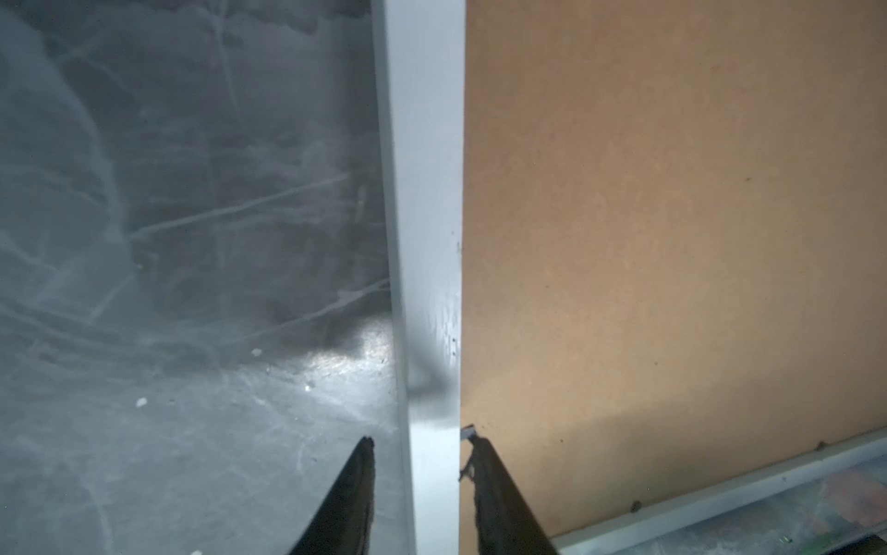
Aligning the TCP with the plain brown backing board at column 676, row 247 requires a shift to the right.
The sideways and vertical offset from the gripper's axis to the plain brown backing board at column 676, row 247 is 10.6 centimeters to the right and 4.2 centimeters up.
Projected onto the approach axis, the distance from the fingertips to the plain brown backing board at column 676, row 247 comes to 5.8 centimeters.
